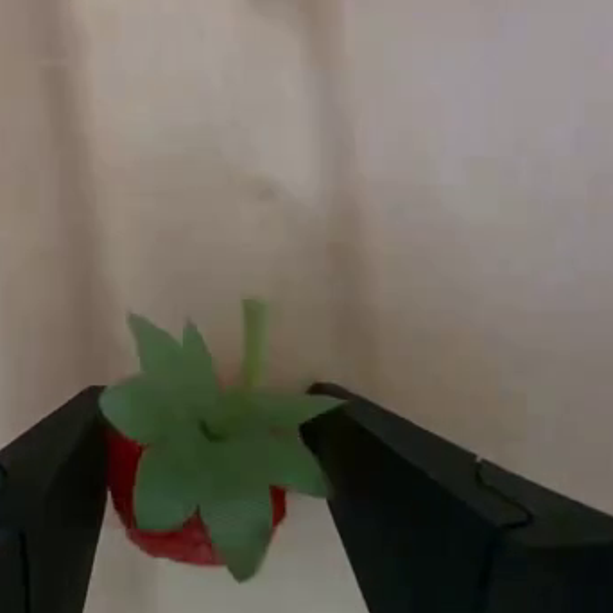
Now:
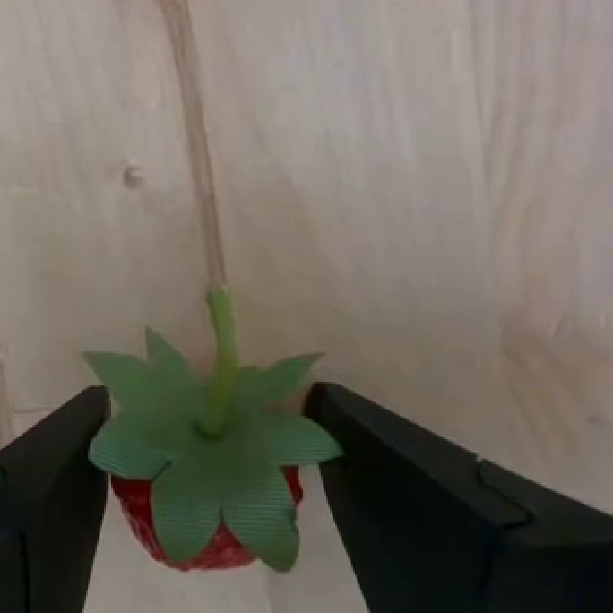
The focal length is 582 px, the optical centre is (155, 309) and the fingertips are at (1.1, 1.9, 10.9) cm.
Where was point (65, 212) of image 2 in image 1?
[196, 223]
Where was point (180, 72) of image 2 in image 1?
[323, 85]
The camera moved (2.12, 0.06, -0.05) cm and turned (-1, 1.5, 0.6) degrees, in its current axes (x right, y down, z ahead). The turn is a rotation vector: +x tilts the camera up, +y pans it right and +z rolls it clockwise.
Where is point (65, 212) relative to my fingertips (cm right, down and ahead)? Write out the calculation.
In image 1: (196, 223)
Lens distortion: small
Corrected for the turn = (196, 223) rotated by (1, -1.5, -0.6) degrees = (180, 212)
Parallax in x = 180 - 65 = 115 px
Pixels from centre = 180 - 155 = 25 px
Depth = (focal length * move right - pixels from centre * move ahead) / parallax = (582 * 2.12 - 25 * (-0.05)) / 115 = (1233.84 - (-1.25)) / 115 = 1235.09 / 115 = 10.7 cm
Right of the camera = (x - centre x) * depth / focal length = (65 - 155) * 10.7 / 582 = -1.7 cm
Down from the camera = (y - centre y) * depth / focal length = (212 - 309) * 10.7 / 582 = -1.8 cm
Offset = (right, down, depth) - fingertips = (-1.7, -1.8, 10.7) - (1.1, 1.9, 10.9) = (-2.8, -3.7, -0.2) cm
Is that point where the fingertips would close? no
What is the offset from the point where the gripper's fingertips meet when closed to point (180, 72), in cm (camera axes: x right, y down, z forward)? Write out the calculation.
In image 1: (323, 85)
Lens distortion: small
Corrected for the turn = (323, 85) rotated by (1, -1.5, -0.6) degrees = (305, 73)
Parallax in x = 305 - 180 = 125 px
Pixels from centre = 305 - 155 = 150 px
Depth = (focal length * move right - pixels from centre * move ahead) / parallax = (582 * 2.12 - 150 * (-0.05)) / 125 = (1233.84 - (-7.5)) / 125 = 1241.34 / 125 = 9.9 cm
Right of the camera = (x - centre x) * depth / focal length = (180 - 155) * 9.9 / 582 = 0.4 cm
Down from the camera = (y - centre y) * depth / focal length = (72 - 309) * 9.9 / 582 = -4.0 cm
Offset = (right, down, depth) - fingertips = (0.4, -4.0, 9.9) - (1.1, 1.9, 10.9) = (-0.7, -5.9, -1.0) cm
Is that point where the fingertips would close? no
